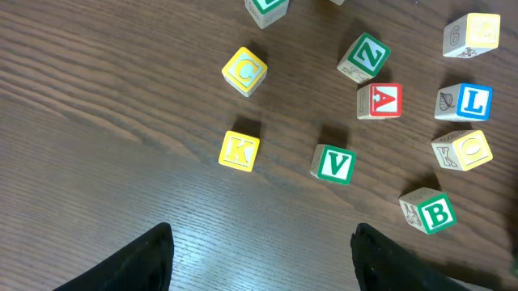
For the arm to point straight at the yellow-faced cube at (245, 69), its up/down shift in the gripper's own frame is 32 millimetres up.
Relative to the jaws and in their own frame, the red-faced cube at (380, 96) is 106 millimetres right, 10 millimetres up and 155 millimetres forward.
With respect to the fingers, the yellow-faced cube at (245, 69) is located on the left.
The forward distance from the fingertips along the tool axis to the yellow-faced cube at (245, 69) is 161 millimetres.
